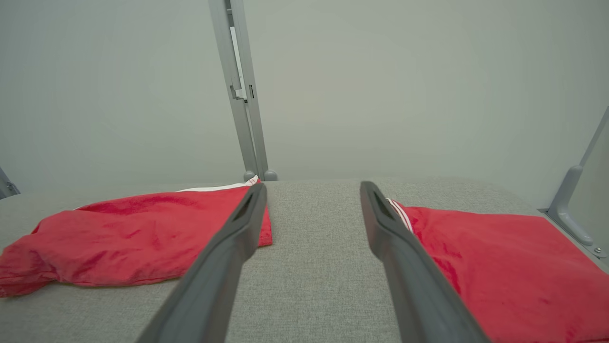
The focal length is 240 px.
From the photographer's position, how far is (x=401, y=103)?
0.623 meters

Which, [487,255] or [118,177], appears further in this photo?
[118,177]

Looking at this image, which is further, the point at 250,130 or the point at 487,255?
the point at 250,130

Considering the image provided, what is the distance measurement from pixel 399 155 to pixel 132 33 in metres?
0.800

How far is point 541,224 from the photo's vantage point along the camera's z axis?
276 mm

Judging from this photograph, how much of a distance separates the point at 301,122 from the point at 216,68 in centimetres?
26.8

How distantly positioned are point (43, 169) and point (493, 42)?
146.5 centimetres

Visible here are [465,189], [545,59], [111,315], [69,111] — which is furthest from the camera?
[69,111]

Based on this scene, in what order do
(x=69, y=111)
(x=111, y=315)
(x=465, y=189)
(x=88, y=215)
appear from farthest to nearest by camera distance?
(x=69, y=111)
(x=465, y=189)
(x=88, y=215)
(x=111, y=315)

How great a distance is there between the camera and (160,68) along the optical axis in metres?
0.619

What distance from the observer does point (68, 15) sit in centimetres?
56.1

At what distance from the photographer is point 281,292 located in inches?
9.02

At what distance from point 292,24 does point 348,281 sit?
566mm

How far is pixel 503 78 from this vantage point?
575 millimetres

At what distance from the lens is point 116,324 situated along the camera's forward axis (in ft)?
0.678

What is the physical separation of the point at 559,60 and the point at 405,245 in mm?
822

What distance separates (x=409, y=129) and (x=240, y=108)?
48.5 centimetres

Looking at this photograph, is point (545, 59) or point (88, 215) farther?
point (545, 59)

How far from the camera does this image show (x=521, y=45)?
536mm

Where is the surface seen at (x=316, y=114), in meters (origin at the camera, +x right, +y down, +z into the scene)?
(0.034, -0.160, 0.653)

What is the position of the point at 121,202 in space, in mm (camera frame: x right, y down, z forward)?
(-268, 45, 336)

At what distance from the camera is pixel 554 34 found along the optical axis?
0.517 metres

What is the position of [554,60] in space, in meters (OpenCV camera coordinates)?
(0.625, -0.278, 0.543)
